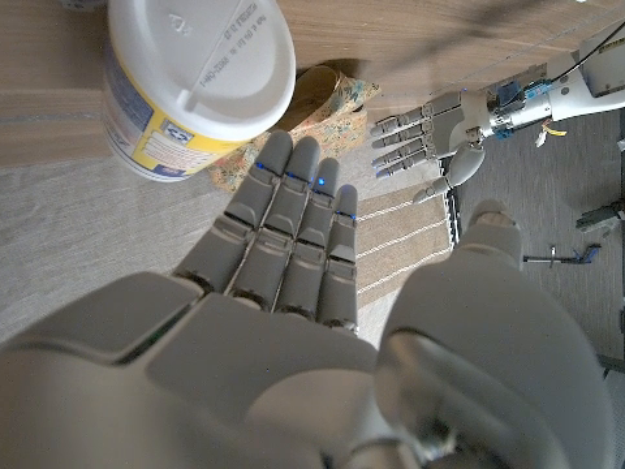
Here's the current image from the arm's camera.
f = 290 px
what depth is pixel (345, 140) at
70.6 centimetres

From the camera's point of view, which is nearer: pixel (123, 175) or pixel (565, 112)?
pixel (565, 112)

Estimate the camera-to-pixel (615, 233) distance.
148.2 centimetres

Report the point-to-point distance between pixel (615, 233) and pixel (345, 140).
180.7 centimetres

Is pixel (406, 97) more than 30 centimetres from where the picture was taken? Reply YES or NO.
YES

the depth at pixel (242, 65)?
19.1 centimetres

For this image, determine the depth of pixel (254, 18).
19.6 centimetres

